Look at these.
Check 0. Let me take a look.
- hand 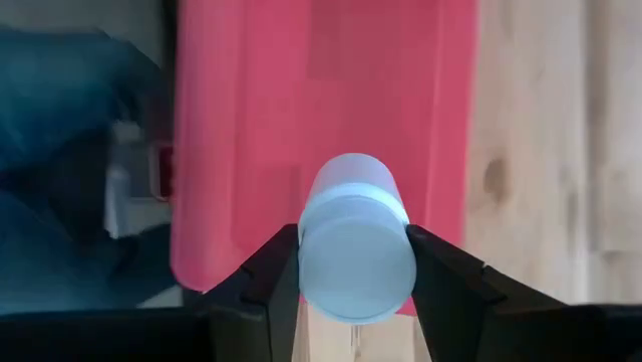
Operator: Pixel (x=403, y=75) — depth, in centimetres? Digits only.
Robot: 25.7
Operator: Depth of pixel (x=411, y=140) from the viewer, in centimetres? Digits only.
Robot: 25.8
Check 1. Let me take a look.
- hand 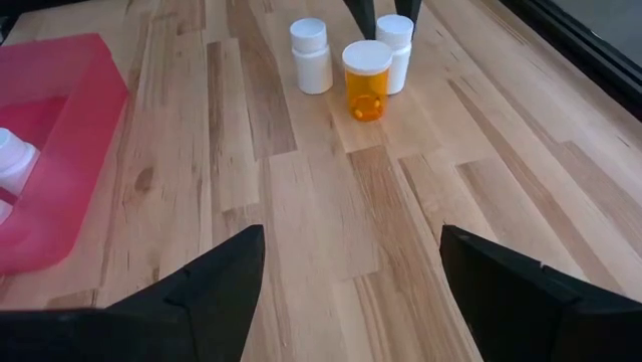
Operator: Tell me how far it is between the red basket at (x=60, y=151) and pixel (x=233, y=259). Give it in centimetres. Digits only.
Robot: 28.0
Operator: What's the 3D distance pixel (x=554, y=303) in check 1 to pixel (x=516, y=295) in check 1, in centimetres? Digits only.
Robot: 1.0
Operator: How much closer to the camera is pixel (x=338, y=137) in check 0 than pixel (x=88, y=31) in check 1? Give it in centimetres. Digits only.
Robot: 23.6
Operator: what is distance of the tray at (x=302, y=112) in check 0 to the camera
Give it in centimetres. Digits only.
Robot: 27.0
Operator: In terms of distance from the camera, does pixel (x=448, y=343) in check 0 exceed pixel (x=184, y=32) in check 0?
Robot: No
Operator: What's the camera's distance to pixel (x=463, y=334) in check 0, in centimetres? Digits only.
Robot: 6.8
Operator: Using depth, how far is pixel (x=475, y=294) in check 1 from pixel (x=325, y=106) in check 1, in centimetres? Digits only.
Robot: 29.4
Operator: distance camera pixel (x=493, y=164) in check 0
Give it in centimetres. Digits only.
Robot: 25.0
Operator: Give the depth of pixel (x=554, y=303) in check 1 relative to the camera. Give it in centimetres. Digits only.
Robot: 6.0
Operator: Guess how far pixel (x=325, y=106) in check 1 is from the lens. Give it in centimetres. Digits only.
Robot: 35.5
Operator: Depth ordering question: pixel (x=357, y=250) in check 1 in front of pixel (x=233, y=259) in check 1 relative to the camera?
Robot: No
